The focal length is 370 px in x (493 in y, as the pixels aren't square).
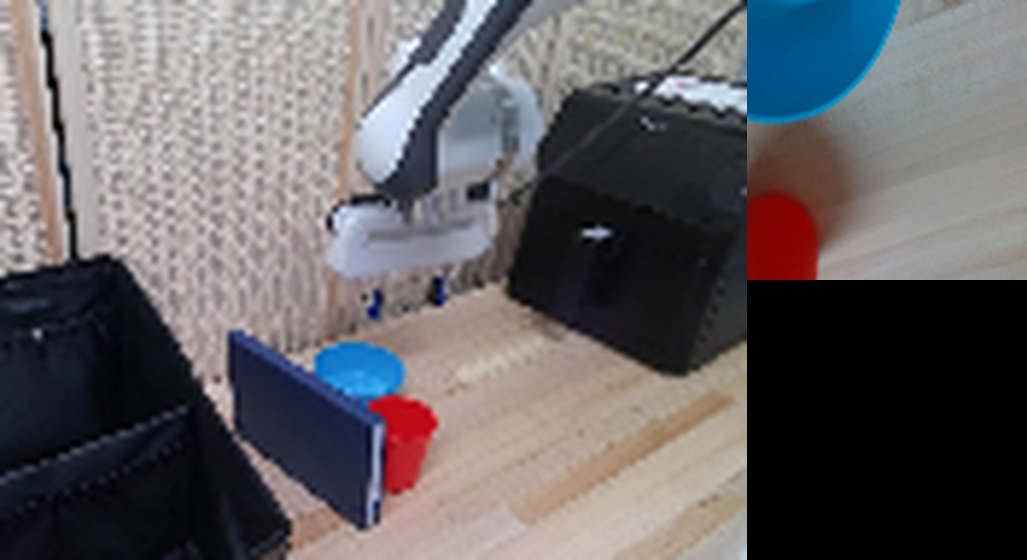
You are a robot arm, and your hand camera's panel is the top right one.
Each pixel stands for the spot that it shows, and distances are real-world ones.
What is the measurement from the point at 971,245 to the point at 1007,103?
0.257 ft

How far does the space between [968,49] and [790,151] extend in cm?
10.5

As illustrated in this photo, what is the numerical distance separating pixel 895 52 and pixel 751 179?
0.10 m

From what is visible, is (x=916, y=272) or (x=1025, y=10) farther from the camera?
(x=916, y=272)

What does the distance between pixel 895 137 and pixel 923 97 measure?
2.3 centimetres

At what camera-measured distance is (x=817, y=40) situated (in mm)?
165

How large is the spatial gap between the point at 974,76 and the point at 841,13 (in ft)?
0.24

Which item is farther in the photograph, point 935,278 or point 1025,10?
point 935,278

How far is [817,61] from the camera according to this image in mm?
160

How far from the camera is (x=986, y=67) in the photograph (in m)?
0.19

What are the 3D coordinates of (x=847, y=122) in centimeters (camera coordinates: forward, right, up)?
(20.2, -2.1, 0.7)

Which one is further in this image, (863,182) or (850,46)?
(863,182)

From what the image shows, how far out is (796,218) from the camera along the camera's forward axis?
0.699ft

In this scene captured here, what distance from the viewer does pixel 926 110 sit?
0.20 meters

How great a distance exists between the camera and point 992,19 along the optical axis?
179 mm

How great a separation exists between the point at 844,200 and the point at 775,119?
0.08 metres

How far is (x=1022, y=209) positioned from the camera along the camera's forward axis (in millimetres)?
227

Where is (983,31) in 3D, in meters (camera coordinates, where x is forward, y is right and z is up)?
(0.182, 0.048, 0.040)

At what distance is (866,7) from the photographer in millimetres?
156

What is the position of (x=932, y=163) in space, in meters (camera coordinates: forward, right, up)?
(0.214, 0.026, -0.010)

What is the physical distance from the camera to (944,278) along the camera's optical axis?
0.25 metres
